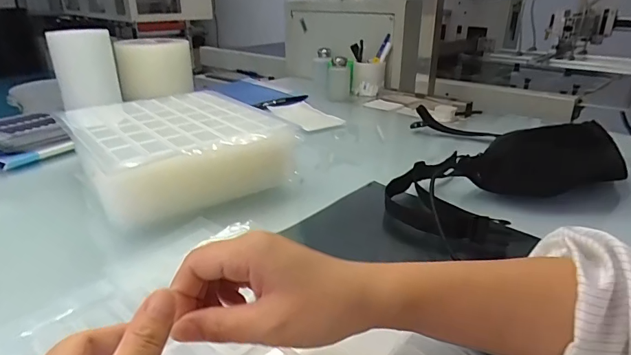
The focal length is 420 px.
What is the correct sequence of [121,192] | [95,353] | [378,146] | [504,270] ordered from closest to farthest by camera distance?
[95,353] < [504,270] < [121,192] < [378,146]

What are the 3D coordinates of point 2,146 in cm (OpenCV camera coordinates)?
(-51.4, -5.1, 68.9)

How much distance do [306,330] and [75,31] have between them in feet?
2.805

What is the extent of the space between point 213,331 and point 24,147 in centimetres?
64.6

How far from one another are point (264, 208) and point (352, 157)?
0.885 metres

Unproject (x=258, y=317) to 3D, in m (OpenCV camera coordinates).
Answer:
(-0.032, 0.079, 0.236)

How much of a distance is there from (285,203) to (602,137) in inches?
19.70

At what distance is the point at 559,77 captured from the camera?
4.829ft

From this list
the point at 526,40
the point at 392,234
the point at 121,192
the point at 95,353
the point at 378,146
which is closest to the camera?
the point at 95,353

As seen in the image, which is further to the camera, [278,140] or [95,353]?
[278,140]

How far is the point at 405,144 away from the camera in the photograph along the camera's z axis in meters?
0.926

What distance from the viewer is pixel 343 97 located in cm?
129.0

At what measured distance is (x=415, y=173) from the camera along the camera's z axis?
0.606 m

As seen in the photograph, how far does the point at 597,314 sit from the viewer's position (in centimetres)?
25.3

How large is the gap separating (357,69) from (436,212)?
825 millimetres

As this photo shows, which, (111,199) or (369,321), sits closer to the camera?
(369,321)

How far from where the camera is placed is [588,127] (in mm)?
648

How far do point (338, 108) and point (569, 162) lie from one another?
651mm

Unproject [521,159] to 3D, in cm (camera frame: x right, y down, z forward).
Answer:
(27.5, -2.4, 56.0)

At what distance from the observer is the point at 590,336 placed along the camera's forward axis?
25.1cm

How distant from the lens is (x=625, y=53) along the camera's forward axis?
1380mm

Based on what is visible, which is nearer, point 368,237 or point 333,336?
point 333,336

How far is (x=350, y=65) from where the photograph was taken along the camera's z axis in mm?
1177
